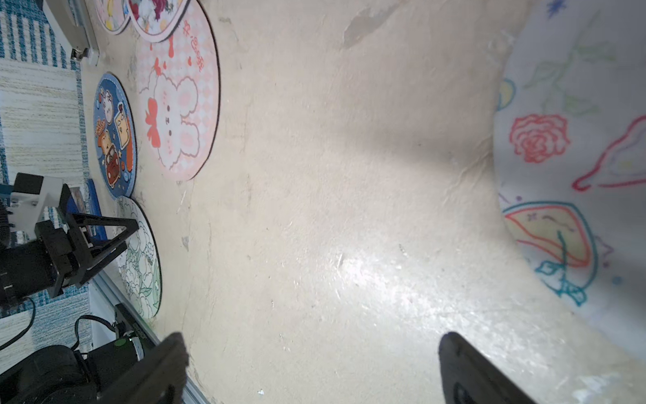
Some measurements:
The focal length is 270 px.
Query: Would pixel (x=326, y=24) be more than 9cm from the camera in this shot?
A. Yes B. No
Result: A
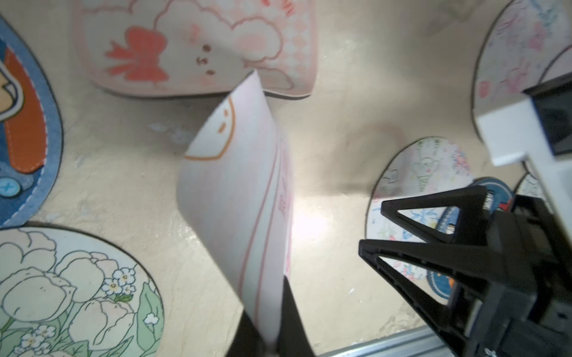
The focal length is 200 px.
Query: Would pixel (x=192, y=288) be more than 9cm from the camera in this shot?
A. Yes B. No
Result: A
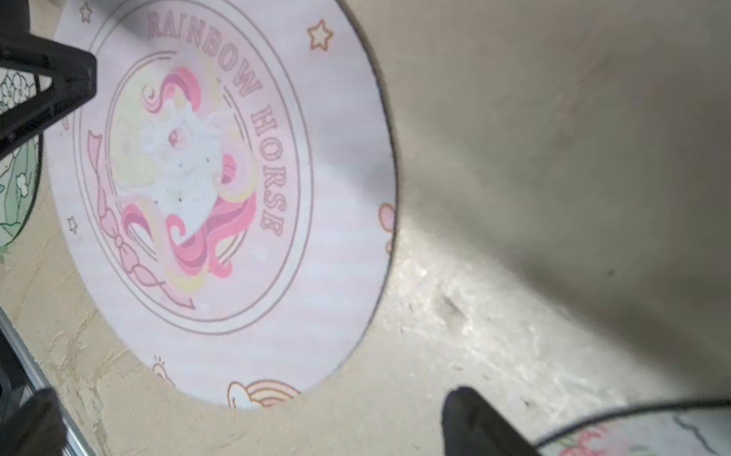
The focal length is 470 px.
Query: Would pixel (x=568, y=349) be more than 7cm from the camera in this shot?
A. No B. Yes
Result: B
